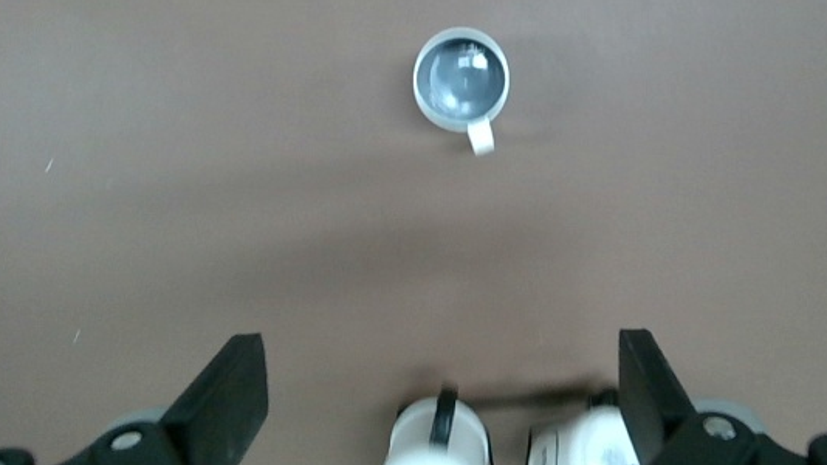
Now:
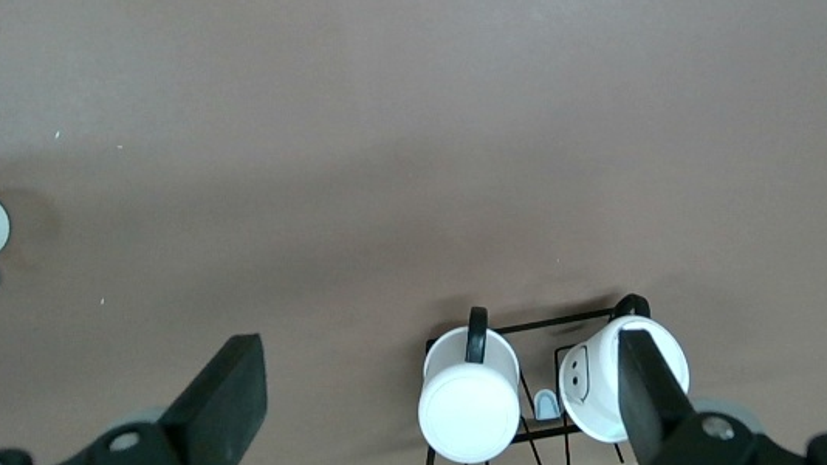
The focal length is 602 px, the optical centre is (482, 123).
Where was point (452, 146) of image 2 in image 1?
[440, 210]
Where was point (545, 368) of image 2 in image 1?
[517, 448]
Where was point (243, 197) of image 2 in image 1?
[226, 243]
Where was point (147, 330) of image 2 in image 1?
[118, 369]
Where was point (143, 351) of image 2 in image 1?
[111, 389]
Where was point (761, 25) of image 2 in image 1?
[768, 111]
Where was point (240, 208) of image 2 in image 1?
[222, 254]
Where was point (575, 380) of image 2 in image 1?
out of view
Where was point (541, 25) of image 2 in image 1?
[540, 94]
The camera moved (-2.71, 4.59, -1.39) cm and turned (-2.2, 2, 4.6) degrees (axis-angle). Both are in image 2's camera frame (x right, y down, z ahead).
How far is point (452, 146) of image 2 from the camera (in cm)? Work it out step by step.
In image 1: (440, 210)
Lens distortion: small
Without the rotation = (440, 210) rotated by (2.2, -2, -4.6) degrees = (425, 191)
Parallax in y = 191 - 146 = 45 px
Pixels from centre = 191 - 123 = 68 px
Depth = (focal length * move down - pixels from centre * move ahead) / parallax = (602 * 4.59 - 68 * (-1.39)) / 45 = (2763.18 - (-94.52)) / 45 = 2857.7 / 45 = 63.5 cm
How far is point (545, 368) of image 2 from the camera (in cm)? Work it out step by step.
In image 1: (517, 448)
Lens distortion: small
Without the rotation = (517, 448) rotated by (2.2, -2, -4.6) degrees = (520, 415)
Parallax in y = 415 - 368 = 47 px
Pixels from centre = 415 - 123 = 292 px
Depth = (focal length * move down - pixels from centre * move ahead) / parallax = (602 * 4.59 - 292 * (-1.39)) / 47 = (2763.18 - (-405.88)) / 47 = 3169.06 / 47 = 67.4 cm
